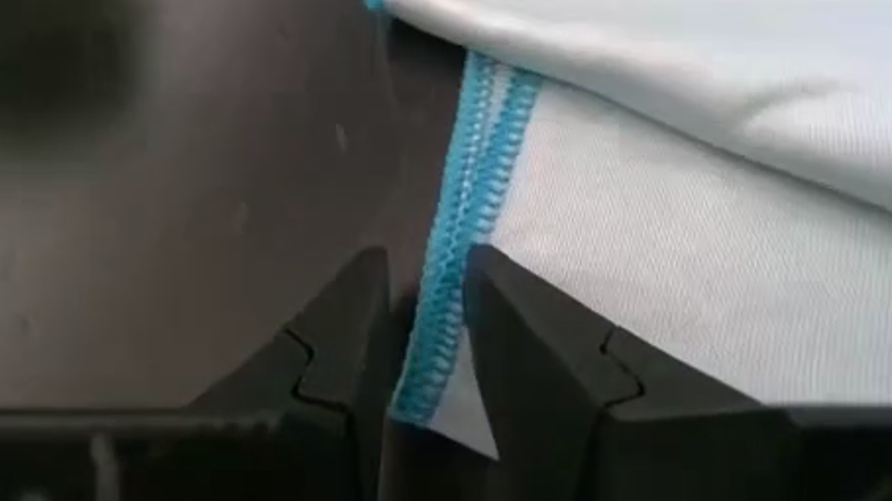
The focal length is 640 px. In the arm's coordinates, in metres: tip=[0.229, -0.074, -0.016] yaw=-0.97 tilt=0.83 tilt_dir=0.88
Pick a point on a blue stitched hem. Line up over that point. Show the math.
Blue stitched hem: pixel (431, 370)
Where the gripper would land: (431, 281)
Error right in the picture: about -0.001 m
Error up in the picture: about -0.014 m
Picture right, in the arm's axes = (cos(yaw), sin(yaw)) = (cos(-0.97), sin(-0.97)) = (0.565, -0.825)
Picture up, in the arm's axes = (-sin(yaw), cos(yaw)) = (0.825, 0.565)
Move = error right * picture right + error up * picture up = -0.001 * (0.565, -0.825) + (-0.014) * (0.825, 0.565) = (-0.012, -0.007) m
Target = tip + move = (0.229, -0.074) + (-0.012, -0.007) = (0.217, -0.081) m
Distance to move = sqrt((-0.012)^2 + (-0.007)^2) = 0.014 m
Lined up before moving (within 0.02 m)? 0.014 < 0.02, so yes
